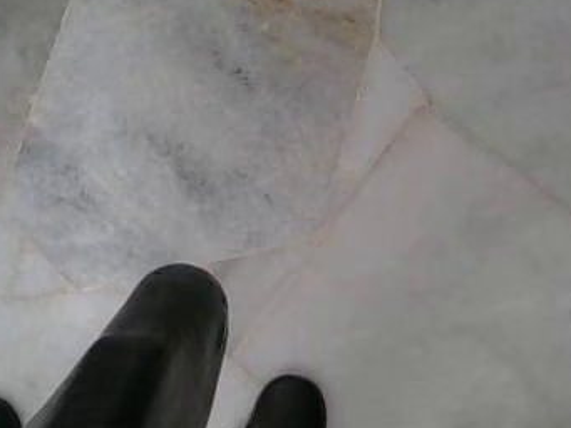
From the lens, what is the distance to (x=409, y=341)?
0.639 meters

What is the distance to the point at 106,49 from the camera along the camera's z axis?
699 millimetres

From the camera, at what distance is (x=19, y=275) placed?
0.671m

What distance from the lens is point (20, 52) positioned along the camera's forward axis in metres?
0.704

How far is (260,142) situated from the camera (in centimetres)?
67.6

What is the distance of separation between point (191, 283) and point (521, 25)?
0.665 metres

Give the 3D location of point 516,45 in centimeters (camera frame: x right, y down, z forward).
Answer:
(23.3, -16.8, 67.8)

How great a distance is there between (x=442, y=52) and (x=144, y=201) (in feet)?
1.094

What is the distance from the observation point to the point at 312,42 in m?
0.687

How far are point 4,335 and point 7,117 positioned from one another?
220mm

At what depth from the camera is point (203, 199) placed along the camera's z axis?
671mm

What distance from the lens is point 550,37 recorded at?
2.225 feet

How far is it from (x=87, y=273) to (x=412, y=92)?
369mm

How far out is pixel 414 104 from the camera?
0.673m

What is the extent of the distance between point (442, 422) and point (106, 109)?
0.453 metres

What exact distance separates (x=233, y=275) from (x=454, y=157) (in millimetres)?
246

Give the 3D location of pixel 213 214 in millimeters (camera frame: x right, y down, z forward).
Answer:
(-71, 2, 668)

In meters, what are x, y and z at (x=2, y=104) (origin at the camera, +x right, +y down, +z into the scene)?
(-0.288, -0.111, 0.698)
